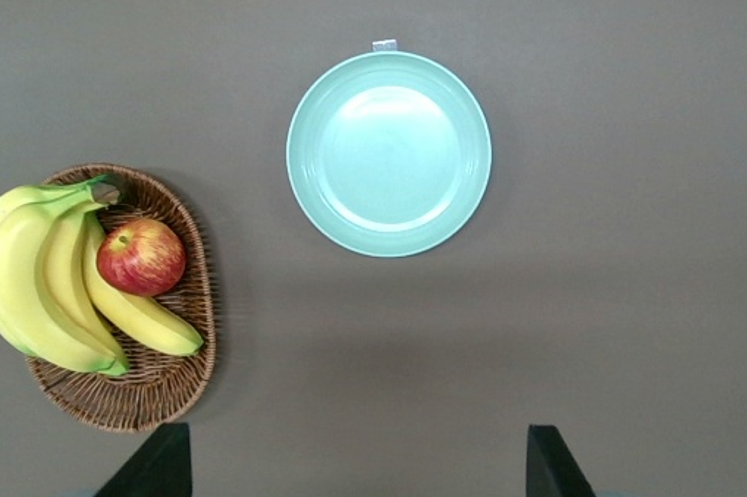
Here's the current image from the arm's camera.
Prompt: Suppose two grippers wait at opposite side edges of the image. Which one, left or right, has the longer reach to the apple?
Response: Right

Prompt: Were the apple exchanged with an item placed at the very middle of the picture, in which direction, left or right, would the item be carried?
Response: Left

